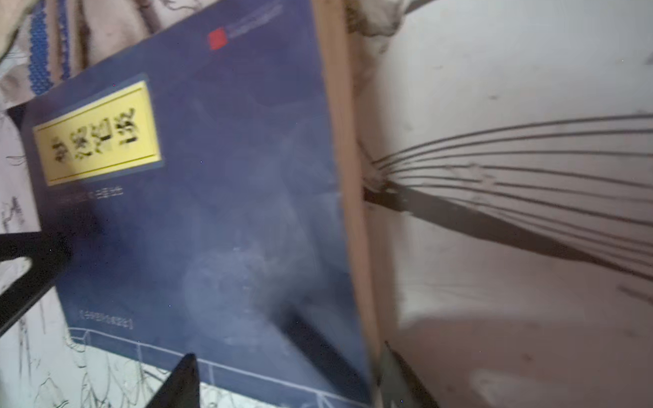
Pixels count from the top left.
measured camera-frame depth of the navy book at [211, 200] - 0.120 m
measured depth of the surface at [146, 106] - 0.127 m
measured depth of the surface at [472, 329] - 0.098 m
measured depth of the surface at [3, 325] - 0.125 m
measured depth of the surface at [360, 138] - 0.111 m
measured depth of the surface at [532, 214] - 0.090 m
